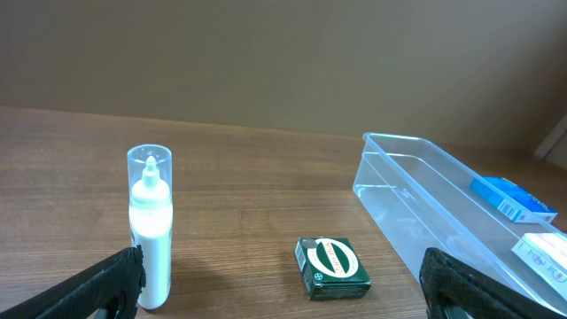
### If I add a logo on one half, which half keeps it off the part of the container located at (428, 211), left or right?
Left

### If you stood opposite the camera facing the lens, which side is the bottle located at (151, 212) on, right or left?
Right

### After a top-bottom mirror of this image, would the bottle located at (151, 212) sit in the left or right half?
Left

